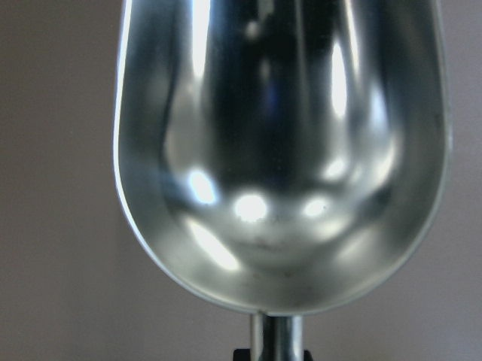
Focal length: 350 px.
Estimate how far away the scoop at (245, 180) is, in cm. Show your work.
Actual size: about 12.3 cm
Edge pixels: (116, 180), (443, 180)
Apparent size = 443 - 116 = 327 px
Depth = focal length * actual size / apparent size = 350 * 12.3 / 327 = 13.2 cm
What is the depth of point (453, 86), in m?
0.24
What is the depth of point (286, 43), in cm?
13.6
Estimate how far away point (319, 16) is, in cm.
13.3
